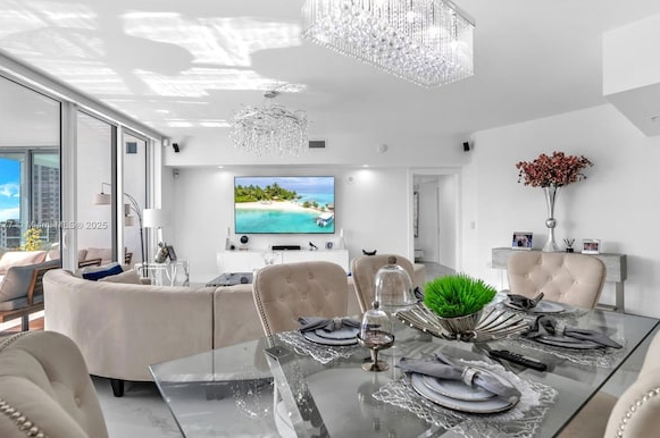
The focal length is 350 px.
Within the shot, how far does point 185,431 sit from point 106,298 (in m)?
1.82

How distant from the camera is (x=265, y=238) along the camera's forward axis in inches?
248

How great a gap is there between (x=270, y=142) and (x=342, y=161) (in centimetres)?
169

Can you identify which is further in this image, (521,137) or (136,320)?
(521,137)

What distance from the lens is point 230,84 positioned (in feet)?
11.7

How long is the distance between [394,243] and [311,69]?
3.81 metres

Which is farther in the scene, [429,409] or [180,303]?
[180,303]

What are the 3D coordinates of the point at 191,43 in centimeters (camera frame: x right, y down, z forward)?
(-108, -136, 273)

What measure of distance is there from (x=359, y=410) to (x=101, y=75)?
379 centimetres

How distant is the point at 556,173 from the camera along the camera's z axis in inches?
170

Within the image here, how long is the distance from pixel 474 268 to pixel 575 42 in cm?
362

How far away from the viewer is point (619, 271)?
12.6ft

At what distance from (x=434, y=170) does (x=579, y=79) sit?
8.90 ft

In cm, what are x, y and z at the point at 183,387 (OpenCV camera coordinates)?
(-47, 54, 110)

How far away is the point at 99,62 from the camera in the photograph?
3052 millimetres

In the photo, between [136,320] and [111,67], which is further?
[111,67]

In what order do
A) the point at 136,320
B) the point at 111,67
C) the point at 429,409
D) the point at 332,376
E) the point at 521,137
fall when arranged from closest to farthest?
the point at 429,409, the point at 332,376, the point at 136,320, the point at 111,67, the point at 521,137

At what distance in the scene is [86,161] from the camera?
13.9 ft

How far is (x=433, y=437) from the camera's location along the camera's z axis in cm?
79

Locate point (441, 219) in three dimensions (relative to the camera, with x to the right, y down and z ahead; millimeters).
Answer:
(2606, 15, 8252)

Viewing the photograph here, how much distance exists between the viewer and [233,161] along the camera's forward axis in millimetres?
5789

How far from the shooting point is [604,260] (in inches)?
151

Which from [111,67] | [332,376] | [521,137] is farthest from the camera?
[521,137]
